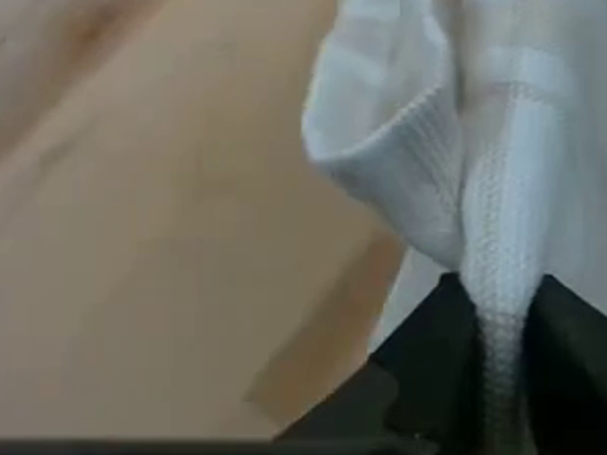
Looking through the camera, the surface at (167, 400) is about 0.193 meters away.
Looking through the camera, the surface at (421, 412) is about 0.062 meters away.
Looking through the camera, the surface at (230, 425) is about 0.191 meters away.
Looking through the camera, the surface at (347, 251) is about 0.195 meters away.
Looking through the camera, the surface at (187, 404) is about 0.192 meters away.
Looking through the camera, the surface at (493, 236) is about 0.096 meters away.
